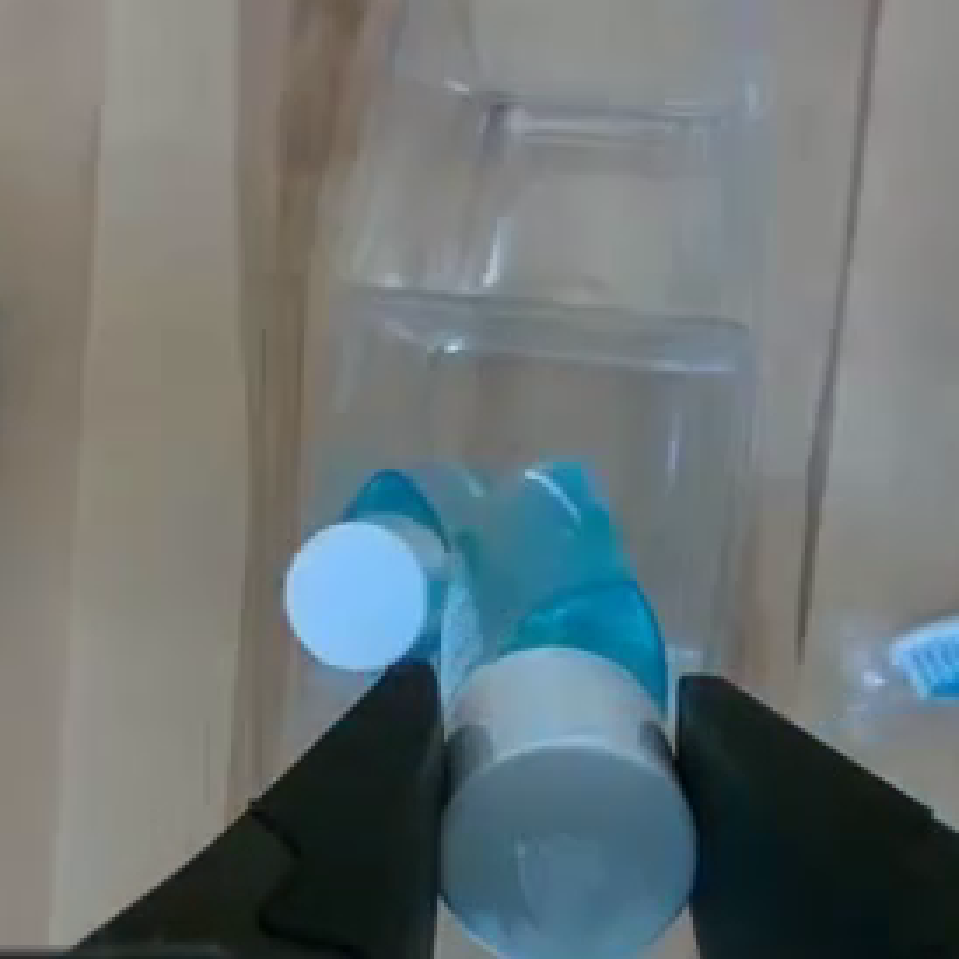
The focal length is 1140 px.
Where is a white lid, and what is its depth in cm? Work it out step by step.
Location: (358, 582)
Edges: (285, 596), (432, 596)
Span in the image = 432 − 285 = 147 px
True span ≈ 2.5 cm
Distance = focal length × true span / span in the image = 1140 × 2.5 / 147 = 19.4 cm
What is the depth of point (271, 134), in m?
0.277
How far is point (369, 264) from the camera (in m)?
0.275
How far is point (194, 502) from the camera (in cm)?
28.5
